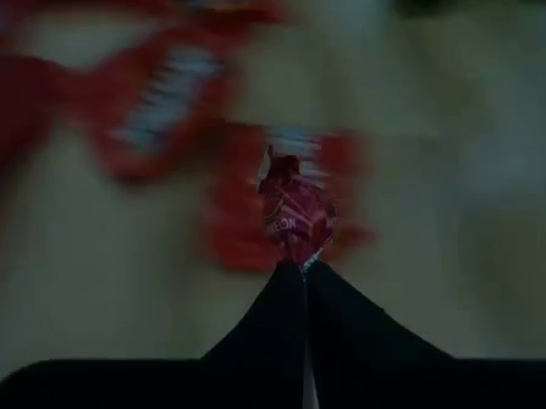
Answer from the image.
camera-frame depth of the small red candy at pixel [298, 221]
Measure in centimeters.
~15.3 centimeters.
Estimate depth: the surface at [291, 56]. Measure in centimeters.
~22.9 centimeters.
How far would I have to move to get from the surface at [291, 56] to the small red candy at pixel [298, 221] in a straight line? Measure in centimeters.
~11.8 centimeters.
